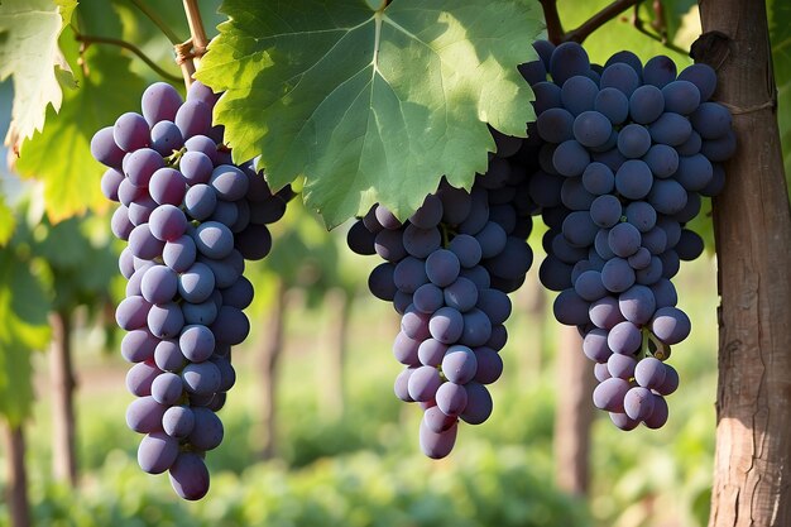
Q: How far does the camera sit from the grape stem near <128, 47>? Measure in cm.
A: 82.0 cm.
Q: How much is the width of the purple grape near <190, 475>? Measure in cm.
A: 2.1 cm.
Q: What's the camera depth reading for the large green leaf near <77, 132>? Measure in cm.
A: 91.2 cm.
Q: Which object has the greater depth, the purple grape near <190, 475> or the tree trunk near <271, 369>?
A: The tree trunk.
